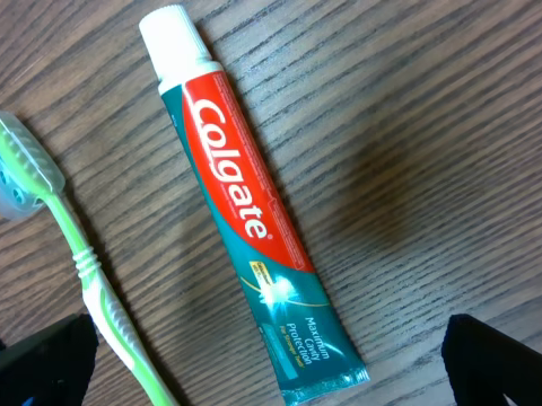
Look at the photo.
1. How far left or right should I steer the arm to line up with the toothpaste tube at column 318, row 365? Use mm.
20 mm right
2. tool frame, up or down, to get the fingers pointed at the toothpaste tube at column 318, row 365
down
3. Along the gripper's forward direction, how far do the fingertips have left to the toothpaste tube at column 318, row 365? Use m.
~0.025 m
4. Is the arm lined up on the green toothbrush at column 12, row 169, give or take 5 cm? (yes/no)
no
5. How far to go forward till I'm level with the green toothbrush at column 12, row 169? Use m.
~0.049 m
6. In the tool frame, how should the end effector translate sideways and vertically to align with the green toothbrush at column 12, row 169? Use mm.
89 mm left / 28 mm up
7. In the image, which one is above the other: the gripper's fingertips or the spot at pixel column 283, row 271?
the spot at pixel column 283, row 271
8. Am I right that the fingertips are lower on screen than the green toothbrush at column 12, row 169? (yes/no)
yes
